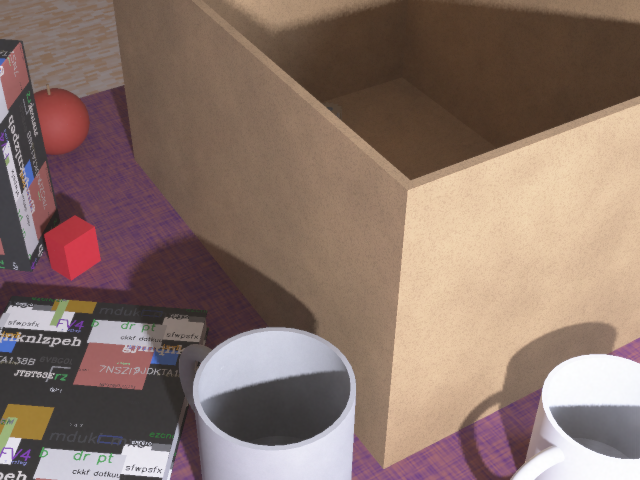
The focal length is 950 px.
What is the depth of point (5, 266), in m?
0.741
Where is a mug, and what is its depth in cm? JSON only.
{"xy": [271, 406], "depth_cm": 59.6}
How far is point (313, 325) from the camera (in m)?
0.622
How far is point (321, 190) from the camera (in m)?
0.544
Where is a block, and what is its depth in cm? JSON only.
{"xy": [72, 247], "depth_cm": 72.0}
